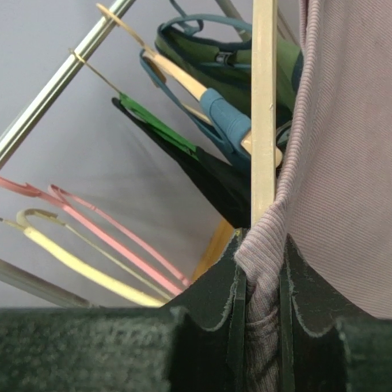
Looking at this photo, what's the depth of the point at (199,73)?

25.3 inches

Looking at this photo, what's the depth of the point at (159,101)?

32.4 inches

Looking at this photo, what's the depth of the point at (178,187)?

34.8 inches

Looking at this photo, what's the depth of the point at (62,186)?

28.5 inches

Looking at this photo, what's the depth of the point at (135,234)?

32.4 inches

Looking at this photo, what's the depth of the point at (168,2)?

32.0 inches

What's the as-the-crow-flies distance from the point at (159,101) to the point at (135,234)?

11.3 inches

